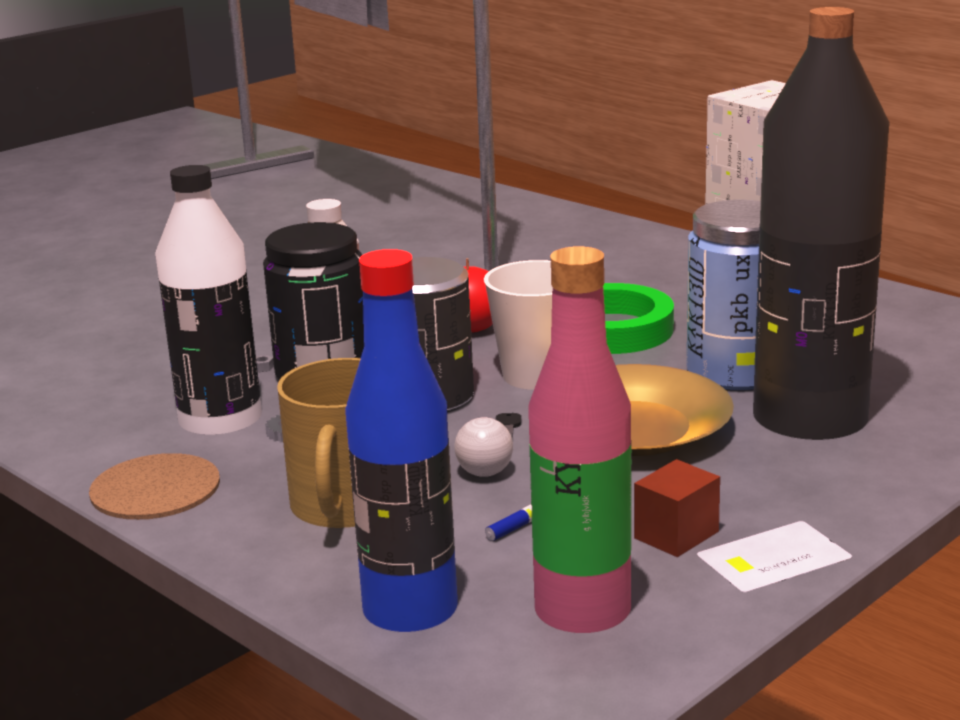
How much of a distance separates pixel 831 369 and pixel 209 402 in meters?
0.47

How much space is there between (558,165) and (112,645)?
10.007ft

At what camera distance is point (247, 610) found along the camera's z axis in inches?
36.88

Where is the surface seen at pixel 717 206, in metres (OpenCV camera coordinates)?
(0.191, -0.124, 1.200)

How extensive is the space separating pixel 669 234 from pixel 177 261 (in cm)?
62.0

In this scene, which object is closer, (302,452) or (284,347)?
(302,452)

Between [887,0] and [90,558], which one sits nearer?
[90,558]

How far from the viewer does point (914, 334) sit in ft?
4.24

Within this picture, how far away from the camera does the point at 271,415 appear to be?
119.7cm

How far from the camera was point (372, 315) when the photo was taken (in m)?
0.84

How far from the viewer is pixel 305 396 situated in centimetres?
106.2

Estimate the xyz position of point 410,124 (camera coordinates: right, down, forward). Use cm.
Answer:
(-26.4, -89.6, 566.1)

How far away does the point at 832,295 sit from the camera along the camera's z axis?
1072mm

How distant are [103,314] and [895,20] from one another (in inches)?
114.63

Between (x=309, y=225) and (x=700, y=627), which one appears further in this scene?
(x=309, y=225)

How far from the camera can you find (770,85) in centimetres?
126.8

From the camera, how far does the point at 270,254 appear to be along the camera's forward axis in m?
1.20
